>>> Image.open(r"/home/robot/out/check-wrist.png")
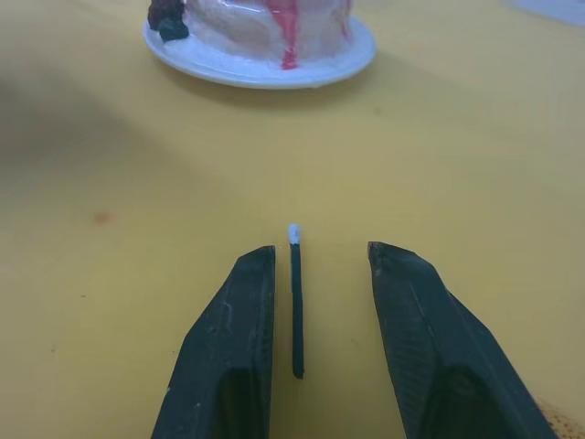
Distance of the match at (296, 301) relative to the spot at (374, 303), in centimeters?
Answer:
2.2cm
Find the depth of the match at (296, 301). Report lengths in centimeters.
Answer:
9.7cm
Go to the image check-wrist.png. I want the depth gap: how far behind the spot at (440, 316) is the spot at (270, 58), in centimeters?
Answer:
9.9cm
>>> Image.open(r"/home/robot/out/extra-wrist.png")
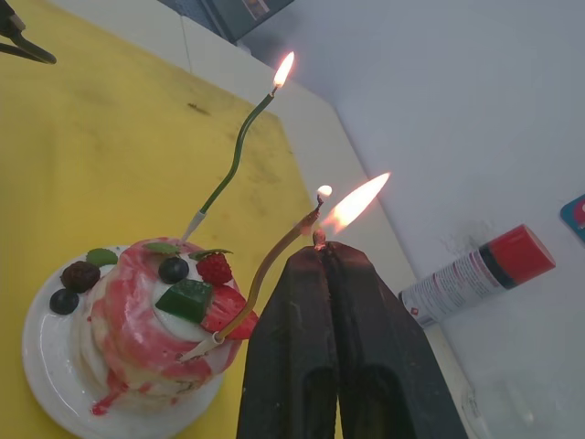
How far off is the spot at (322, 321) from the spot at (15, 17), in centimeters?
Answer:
25.3cm
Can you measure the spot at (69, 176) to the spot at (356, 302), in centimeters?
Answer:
29.2cm
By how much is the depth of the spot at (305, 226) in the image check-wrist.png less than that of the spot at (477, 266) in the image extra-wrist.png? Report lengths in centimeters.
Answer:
40.3cm
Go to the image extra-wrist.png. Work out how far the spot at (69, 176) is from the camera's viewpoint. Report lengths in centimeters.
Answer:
28.5cm
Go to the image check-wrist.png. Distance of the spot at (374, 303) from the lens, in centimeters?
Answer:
9.9cm
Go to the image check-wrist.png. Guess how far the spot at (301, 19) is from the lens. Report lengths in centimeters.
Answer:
15.6cm
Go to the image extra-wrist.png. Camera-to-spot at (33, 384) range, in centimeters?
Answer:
19.0cm
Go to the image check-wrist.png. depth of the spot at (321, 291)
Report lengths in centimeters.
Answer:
10.0cm
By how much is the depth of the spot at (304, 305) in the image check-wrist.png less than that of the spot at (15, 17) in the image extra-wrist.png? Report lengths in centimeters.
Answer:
10.7cm
